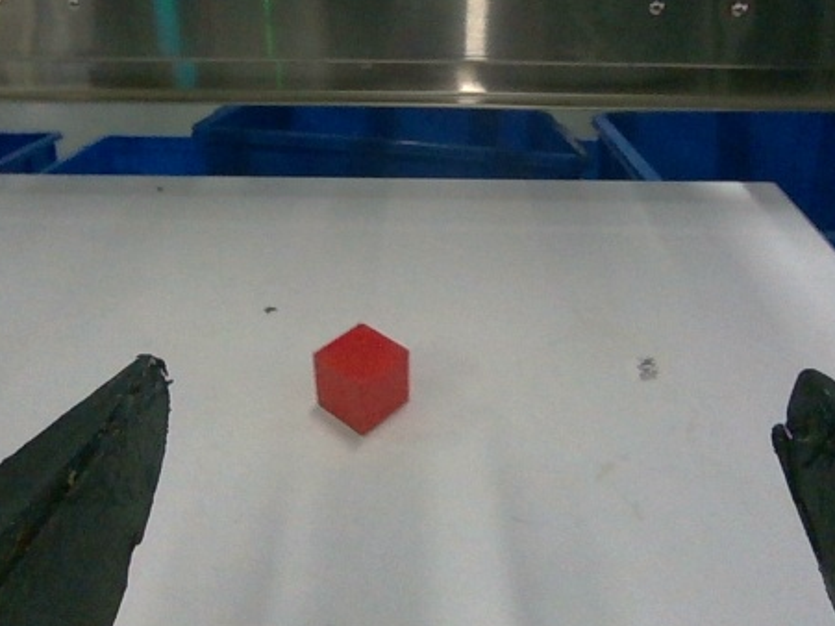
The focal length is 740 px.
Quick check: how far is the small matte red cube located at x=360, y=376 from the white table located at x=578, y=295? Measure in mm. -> The real-world distance between the small matte red cube located at x=360, y=376 and the white table located at x=578, y=295 is approximately 178mm.
